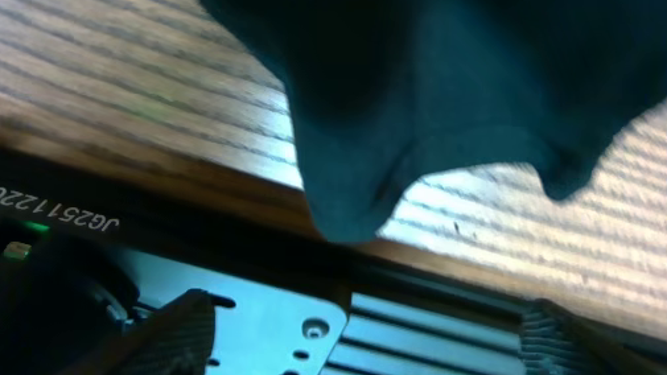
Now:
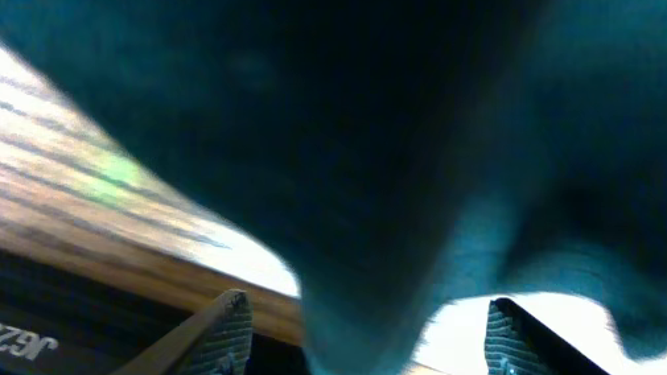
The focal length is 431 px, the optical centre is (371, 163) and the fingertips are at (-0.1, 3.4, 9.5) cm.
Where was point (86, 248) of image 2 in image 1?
[132, 158]
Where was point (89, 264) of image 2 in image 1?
[135, 173]
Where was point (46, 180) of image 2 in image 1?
[100, 99]
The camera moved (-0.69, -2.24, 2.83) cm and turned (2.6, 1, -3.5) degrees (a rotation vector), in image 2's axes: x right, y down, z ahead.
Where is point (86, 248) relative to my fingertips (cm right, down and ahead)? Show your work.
In image 1: (132, 158)
Lens distortion: small
Corrected for the turn = (132, 158) rotated by (-2.6, -1, 3.5) degrees = (122, 163)
Parallax in y = 163 - 248 = -85 px
Pixels from centre = 163 - 163 = 0 px
Depth = (focal length * move down - pixels from centre * move ahead) / parallax = (431 * (-2.24) - 0 * 2.83) / (-85) = (-965.44 - 0) / (-85) = -965.44 / (-85) = 11.4 cm
Right of the camera = (x - centre x) * depth / focal length = (86 - 371) * 11.4 / 431 = -7.5 cm
Down from the camera = (y - centre y) * depth / focal length = (248 - 163) * 11.4 / 431 = 2.2 cm
From the fingertips = (right, down, depth) - fingertips = (-7.5, 2.2, 11.4) - (-0.1, 3.4, 9.5) = (-7.4, -1.2, 1.9) cm
Between the fingers? no
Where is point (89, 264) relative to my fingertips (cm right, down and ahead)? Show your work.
In image 1: (135, 173)
Lens distortion: small
Corrected for the turn = (135, 173) rotated by (-2.6, -1, 3.5) degrees = (124, 178)
Parallax in y = 178 - 264 = -86 px
Pixels from centre = 178 - 163 = 15 px
Depth = (focal length * move down - pixels from centre * move ahead) / parallax = (431 * (-2.24) - 15 * 2.83) / (-86) = (-965.44 - 42.45) / (-86) = -1007.89 / (-86) = 11.7 cm
Right of the camera: about -7.8 cm
Down from the camera: about 2.8 cm
From the fingertips = (right, down, depth) - fingertips = (-7.8, 2.8, 11.7) - (-0.1, 3.4, 9.5) = (-7.7, -0.6, 2.2) cm
Between the fingers? no
